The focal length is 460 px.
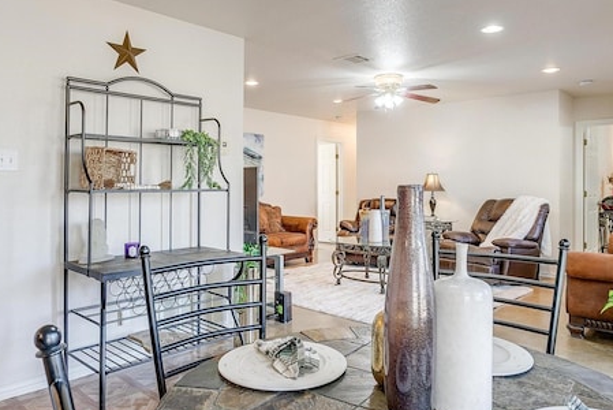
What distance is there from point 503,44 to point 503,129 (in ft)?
8.45

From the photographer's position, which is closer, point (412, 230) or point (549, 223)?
point (412, 230)

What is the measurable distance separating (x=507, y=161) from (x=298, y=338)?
229 inches

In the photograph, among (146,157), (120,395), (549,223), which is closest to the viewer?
(120,395)

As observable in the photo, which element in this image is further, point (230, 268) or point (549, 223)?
point (549, 223)

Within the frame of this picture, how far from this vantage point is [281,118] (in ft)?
25.4

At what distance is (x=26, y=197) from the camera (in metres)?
2.57

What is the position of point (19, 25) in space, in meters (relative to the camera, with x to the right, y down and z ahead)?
(-1.61, -1.01, 2.51)

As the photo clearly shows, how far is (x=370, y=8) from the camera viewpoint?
3.15 metres

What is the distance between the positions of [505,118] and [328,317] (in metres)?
3.98

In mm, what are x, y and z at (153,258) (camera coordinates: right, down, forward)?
(-957, 336, 2858)

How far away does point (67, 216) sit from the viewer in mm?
2658

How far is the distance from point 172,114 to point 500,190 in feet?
15.8

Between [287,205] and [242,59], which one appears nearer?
[242,59]

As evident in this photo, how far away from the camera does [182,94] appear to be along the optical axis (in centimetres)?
326

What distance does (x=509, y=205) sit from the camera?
6.05 meters

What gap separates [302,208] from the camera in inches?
324

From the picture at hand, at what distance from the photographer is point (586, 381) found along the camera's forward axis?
43.6 inches

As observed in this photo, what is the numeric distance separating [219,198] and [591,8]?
294 cm

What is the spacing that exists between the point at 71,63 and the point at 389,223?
385cm

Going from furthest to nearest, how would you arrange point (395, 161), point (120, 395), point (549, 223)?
point (395, 161) > point (549, 223) > point (120, 395)

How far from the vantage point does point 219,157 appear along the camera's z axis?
3.43m

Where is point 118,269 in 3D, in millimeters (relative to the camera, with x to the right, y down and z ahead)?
(-997, 342, 2410)
